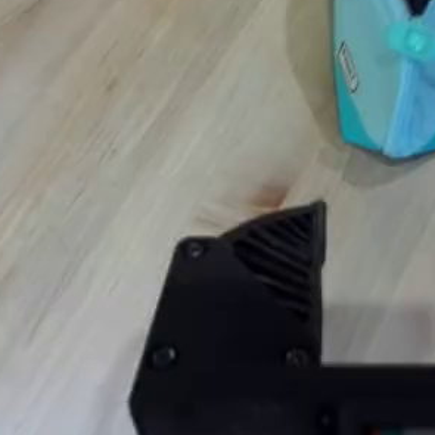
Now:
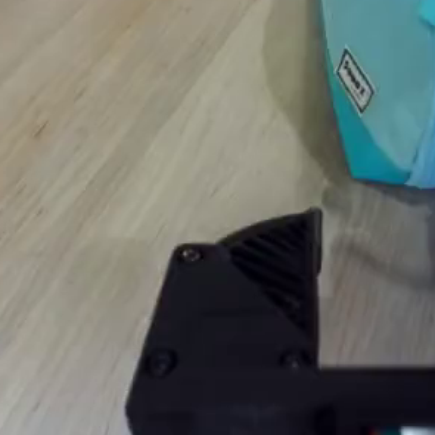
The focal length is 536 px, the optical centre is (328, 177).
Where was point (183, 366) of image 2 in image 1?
on the gripper
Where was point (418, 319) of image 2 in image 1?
[375, 255]
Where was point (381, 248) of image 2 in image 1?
[357, 199]
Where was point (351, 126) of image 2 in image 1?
[345, 100]
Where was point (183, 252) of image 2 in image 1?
[188, 247]
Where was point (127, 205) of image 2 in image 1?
[173, 151]
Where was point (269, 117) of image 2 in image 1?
[285, 81]
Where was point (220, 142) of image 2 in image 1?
[244, 102]
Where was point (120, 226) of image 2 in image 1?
[168, 166]
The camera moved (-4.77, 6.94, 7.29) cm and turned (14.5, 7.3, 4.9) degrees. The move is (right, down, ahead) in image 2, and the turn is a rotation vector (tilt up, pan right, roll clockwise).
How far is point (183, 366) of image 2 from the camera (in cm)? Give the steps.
Match in image 1: it moves with the camera, so can't triangulate
Depth ≈ 11.6 cm
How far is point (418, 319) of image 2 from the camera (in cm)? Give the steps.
Match in image 1: (375, 255)
Lens distortion: small
Corrected for the turn = (375, 255) rotated by (-14.5, -7.3, -4.9) degrees = (320, 400)
Disparity in x = 320 − 418 = -98 px
Pixels from centre = 320 − 328 = -8 px
Depth = (focal length × move right − pixels from centre × move ahead) / disparity = (536 × (-4.77) − (-8) × 7.29) / (-98) = (-2556.72 − (-58.32)) / (-98) = -2498.4 / (-98) = 25.5 cm
